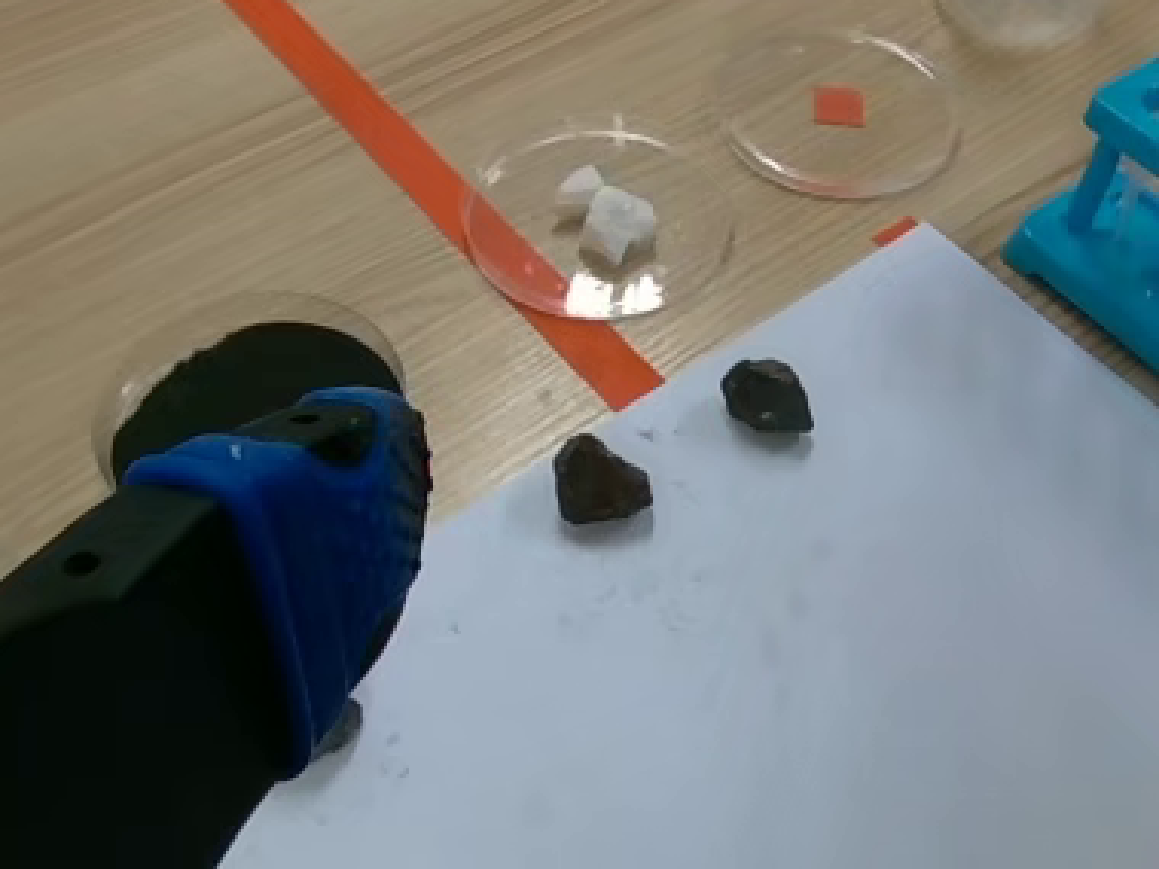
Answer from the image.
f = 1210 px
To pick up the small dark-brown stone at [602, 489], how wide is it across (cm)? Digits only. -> 2.4
